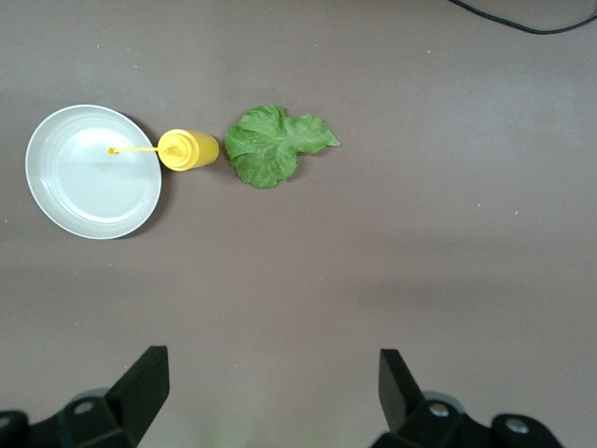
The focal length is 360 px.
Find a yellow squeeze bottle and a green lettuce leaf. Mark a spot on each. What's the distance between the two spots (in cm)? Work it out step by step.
Yellow squeeze bottle: pixel (187, 148), depth: about 40.5 cm
Green lettuce leaf: pixel (271, 145), depth: about 54.1 cm
Gap in the image plane: about 9.1 cm
Depth gap = 54.1 - 40.5 = 13.6 cm
Total distance = sqrt(gap in the image plane^2 + depth gap^2) = sqrt(9.1^2 + 13.6^2) = 16.4 cm
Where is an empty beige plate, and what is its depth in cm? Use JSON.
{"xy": [89, 177], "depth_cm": 55.2}
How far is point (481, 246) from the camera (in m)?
0.593
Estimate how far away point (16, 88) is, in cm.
52.9
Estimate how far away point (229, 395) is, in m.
0.640
